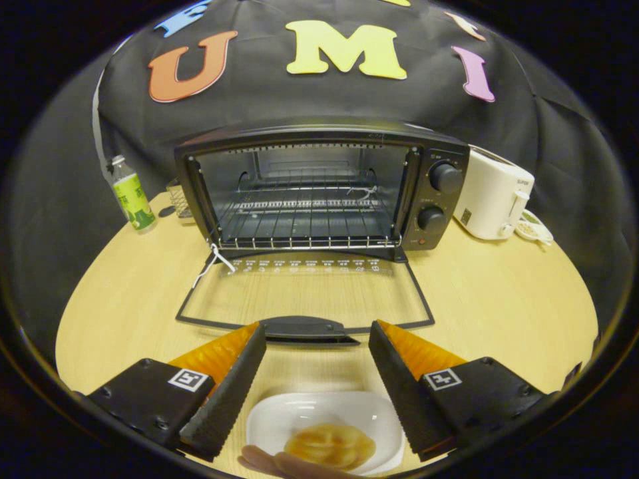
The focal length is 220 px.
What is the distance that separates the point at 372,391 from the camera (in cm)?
14.5

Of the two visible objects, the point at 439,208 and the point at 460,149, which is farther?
the point at 439,208

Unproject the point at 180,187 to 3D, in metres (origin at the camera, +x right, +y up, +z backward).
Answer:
(-0.273, 0.120, -0.358)

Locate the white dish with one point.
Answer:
(286, 416)

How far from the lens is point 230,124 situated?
49.4 centimetres

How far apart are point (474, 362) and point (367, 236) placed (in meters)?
0.22

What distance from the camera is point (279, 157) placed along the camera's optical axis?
0.40 meters

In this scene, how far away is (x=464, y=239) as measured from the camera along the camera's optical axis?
33.1 centimetres

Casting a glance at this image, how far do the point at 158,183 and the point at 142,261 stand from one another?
44.0cm

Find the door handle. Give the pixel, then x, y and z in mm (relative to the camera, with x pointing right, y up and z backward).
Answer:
(306, 327), at (-11, -84, -168)

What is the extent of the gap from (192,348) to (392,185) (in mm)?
326

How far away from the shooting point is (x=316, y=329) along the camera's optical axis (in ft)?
0.55

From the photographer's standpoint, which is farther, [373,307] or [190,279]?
[190,279]

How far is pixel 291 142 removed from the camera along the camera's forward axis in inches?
7.33

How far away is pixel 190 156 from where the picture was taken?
0.635 ft

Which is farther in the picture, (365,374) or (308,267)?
(308,267)

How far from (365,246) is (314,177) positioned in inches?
8.70

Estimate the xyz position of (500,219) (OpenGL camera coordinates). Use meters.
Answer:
(0.312, 0.045, -0.279)

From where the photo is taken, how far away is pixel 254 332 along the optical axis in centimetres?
12.6
